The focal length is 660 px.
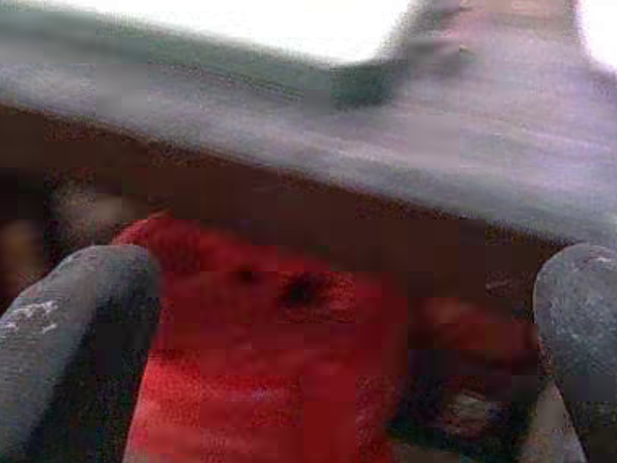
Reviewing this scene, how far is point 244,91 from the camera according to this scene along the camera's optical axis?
33.1 cm

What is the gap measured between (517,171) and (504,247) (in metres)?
0.03

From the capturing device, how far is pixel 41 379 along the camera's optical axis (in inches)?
2.48

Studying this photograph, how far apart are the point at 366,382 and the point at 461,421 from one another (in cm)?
52.9

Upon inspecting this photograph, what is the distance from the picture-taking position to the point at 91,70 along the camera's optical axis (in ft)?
1.10

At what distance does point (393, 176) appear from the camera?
0.949ft

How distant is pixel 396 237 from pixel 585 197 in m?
0.08

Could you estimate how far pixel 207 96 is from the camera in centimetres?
32.3

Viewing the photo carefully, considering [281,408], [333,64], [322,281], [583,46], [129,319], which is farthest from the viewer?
[322,281]

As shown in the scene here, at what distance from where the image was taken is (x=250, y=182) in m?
0.32

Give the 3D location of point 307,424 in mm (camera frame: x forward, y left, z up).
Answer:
(521, 1, -153)

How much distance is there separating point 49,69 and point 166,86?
61 millimetres

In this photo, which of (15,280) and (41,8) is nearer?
(41,8)

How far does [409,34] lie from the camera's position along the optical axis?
1.238ft

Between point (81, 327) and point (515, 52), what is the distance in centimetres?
40.4

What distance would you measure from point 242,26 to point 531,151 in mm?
161

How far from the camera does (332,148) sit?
0.29m

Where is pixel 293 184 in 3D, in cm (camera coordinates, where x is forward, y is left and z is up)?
(31.1, 0.7, 2.2)

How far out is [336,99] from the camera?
1.072 ft

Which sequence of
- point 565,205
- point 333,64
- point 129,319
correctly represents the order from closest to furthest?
1. point 129,319
2. point 565,205
3. point 333,64

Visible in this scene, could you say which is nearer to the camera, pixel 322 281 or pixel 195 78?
pixel 195 78

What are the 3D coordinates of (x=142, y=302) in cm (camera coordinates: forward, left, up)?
(9.0, 2.3, -1.0)

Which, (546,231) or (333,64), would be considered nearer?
(546,231)
